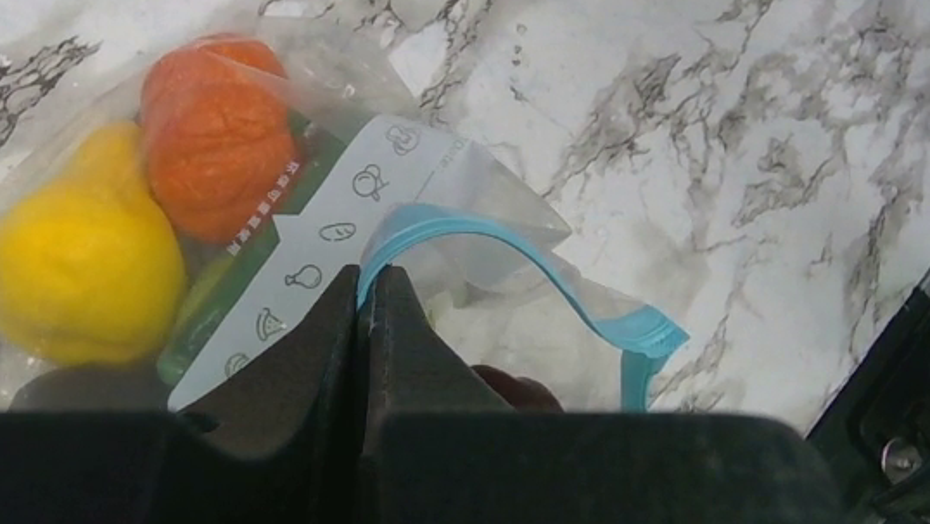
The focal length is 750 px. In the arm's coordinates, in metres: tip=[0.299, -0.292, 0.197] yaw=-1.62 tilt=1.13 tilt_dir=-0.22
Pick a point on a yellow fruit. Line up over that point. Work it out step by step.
Yellow fruit: at (78, 251)
Going straight down, the gripper lands at: (235, 321)
Error right in the picture ≈ -0.061 m
Error up in the picture ≈ 0.018 m
Picture right, in the arm's axes = (cos(yaw), sin(yaw)) = (cos(-1.62), sin(-1.62)) = (-0.049, -0.999)
Picture up, in the arm's axes = (-sin(yaw), cos(yaw)) = (0.999, -0.049)
Move = error right × picture right + error up × picture up = -0.061 × (-0.049, -0.999) + 0.018 × (0.999, -0.049) = (0.021, 0.060) m
Goal = tip + move = (0.299, -0.292) + (0.021, 0.060) = (0.320, -0.232) m
Length of the move = √(0.021² + 0.060²) = 0.064 m
Lined up before the move (within 0.02 m)? 0.064 ≥ 0.02, so no
